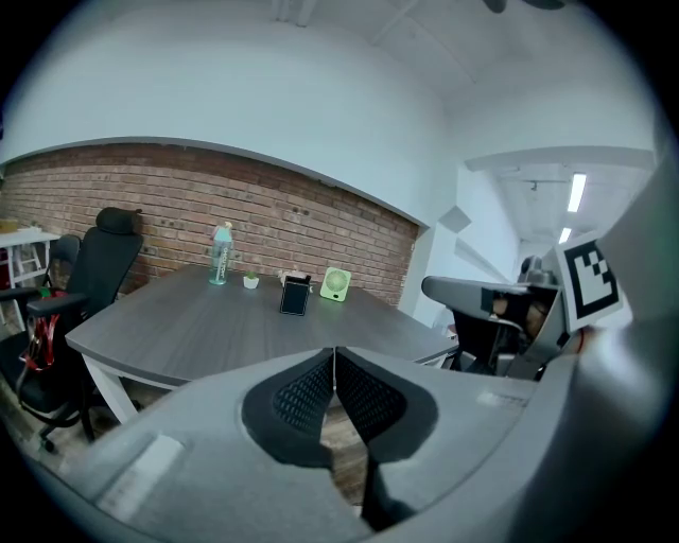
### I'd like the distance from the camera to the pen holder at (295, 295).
approximately 548 millimeters

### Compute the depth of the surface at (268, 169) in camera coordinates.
approximately 849 millimeters

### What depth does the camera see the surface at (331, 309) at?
approximately 704 millimeters

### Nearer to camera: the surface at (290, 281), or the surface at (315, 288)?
the surface at (290, 281)

